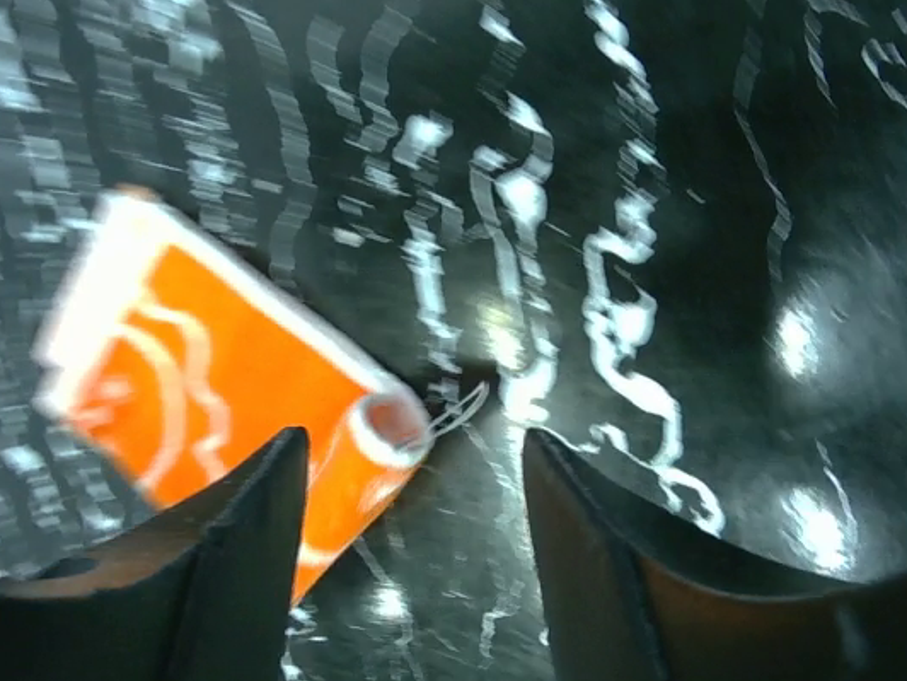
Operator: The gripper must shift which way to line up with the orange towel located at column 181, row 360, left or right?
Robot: Left.
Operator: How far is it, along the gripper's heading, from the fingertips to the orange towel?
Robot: Approx. 128 millimetres.
